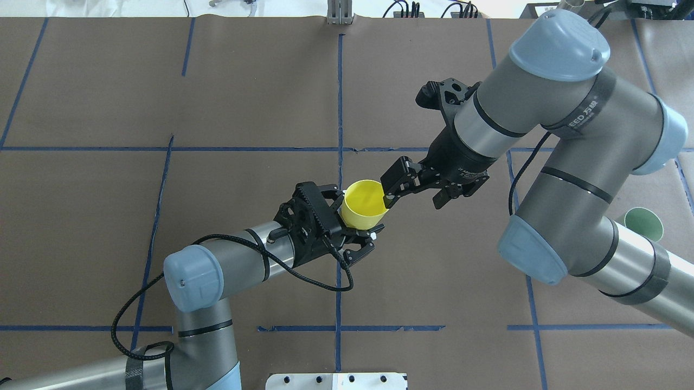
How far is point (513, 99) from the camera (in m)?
0.380
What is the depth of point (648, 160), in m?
0.378
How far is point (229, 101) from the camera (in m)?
0.940
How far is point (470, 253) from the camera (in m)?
0.816
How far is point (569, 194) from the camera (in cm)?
38.1
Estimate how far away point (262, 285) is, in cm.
78.5
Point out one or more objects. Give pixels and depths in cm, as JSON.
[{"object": "aluminium frame post", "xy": [339, 12], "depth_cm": 99.1}]
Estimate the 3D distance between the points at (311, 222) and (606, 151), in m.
0.327
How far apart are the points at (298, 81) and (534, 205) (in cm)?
72.0
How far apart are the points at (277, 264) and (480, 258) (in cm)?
48.6
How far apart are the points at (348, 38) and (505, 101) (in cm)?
72.8
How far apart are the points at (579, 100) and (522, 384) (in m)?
0.591
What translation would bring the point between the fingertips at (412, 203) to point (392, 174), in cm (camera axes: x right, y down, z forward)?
-4.1, -4.1, -8.3
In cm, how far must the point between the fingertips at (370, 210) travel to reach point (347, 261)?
12.1
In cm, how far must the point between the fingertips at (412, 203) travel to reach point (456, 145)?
16.7
